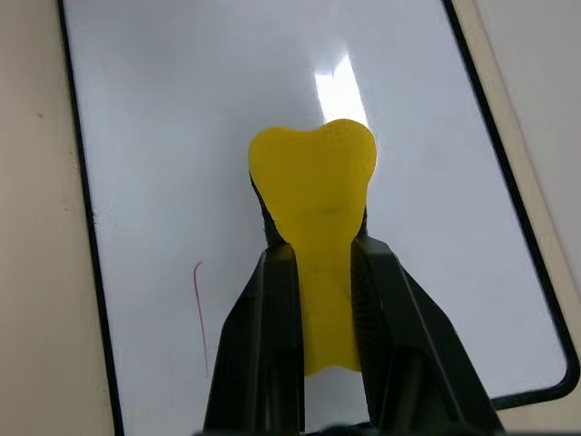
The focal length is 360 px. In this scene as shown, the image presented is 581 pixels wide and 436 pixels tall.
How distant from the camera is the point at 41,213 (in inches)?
7.39

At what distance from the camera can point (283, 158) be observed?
9.8cm

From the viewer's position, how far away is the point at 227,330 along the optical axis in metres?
0.067

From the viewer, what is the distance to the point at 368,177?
0.101 metres

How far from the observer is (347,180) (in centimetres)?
9.6

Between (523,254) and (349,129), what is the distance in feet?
0.397

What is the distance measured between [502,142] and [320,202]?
5.08 inches

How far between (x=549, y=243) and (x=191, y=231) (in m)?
0.176

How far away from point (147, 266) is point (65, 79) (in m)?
0.125

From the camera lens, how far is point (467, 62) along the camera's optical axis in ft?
0.594

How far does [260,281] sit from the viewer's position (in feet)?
0.253

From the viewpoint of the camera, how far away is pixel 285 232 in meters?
0.095

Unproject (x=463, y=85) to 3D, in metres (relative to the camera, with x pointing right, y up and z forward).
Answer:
(0.090, 0.067, 0.180)

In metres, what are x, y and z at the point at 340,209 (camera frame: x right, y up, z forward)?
(0.014, 0.002, 0.094)

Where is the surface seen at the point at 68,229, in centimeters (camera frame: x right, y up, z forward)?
(-11.7, -0.6, 19.2)

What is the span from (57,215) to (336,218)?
0.548 ft

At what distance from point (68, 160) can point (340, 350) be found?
188 mm

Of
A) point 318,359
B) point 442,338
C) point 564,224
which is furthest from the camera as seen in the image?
point 564,224

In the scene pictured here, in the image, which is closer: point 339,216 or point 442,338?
point 442,338

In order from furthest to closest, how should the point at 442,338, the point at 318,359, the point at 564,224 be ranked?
the point at 564,224 → the point at 318,359 → the point at 442,338

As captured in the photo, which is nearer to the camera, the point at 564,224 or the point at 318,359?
the point at 318,359

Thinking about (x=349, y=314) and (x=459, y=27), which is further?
(x=459, y=27)

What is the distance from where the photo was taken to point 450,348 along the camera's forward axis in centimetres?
6.3
